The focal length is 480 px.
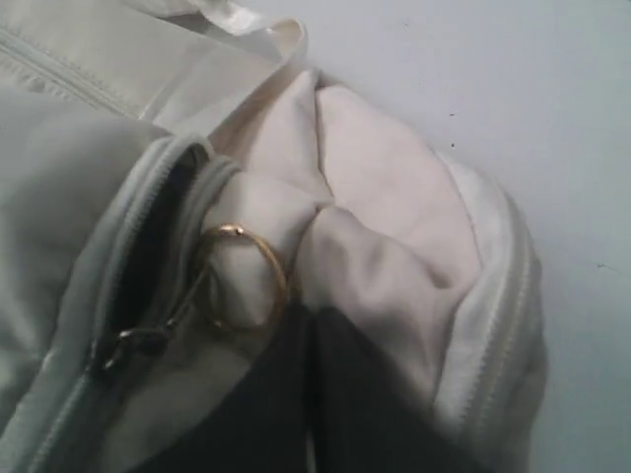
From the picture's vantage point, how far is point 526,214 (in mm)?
294

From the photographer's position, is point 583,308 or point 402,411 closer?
point 402,411

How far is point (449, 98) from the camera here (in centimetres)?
32.3

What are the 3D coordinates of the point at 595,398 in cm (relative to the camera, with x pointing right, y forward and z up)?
(14.4, 25.2, -9.3)

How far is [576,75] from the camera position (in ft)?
1.160

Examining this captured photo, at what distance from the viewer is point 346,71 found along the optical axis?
1.037 ft

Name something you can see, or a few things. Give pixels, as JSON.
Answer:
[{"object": "part-open zipper", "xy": [133, 232]}]

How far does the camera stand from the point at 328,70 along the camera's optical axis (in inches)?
12.38

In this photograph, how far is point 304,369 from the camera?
89mm

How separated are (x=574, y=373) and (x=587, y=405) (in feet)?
0.052

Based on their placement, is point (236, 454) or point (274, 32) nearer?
point (236, 454)

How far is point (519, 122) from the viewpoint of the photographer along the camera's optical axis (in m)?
0.324

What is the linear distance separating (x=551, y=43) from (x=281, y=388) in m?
0.371

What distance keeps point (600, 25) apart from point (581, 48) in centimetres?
3.9

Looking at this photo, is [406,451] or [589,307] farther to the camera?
[589,307]

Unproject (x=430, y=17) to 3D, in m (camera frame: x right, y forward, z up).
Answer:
(0.084, 0.353, 0.144)

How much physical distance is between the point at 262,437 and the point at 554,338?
240mm

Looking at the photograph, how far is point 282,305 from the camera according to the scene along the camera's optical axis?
0.603 feet
